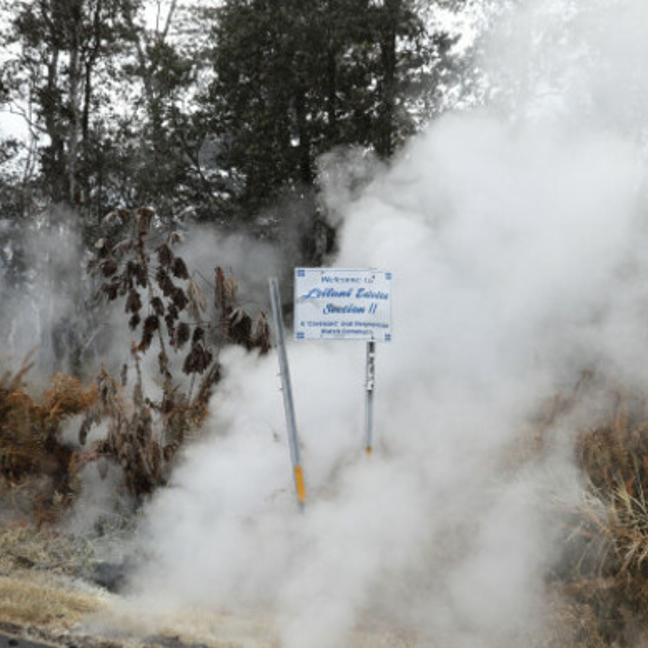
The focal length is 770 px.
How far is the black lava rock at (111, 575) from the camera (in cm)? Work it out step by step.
Endpoints: (91, 577), (126, 577)
True span ~ 27.7 cm
Span in the image = 126 - 91 = 35 px
Depth = focal length * true span / span in the image = 770 * 27.7 / 35 = 609.4 cm
